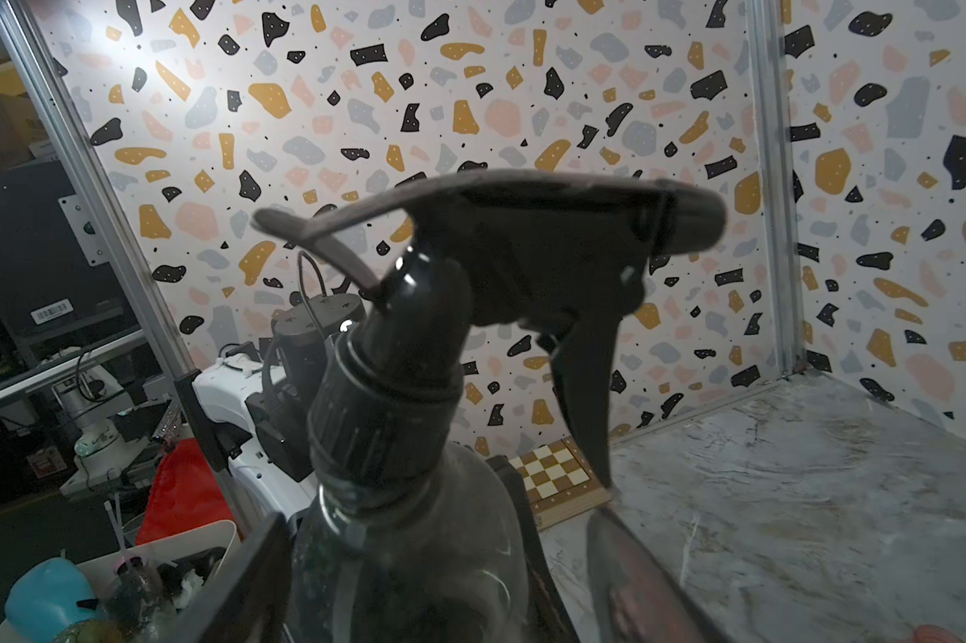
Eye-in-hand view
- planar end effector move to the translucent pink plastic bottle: Right by 336 mm, down by 248 mm.
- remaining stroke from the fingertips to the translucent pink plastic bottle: 105 mm.
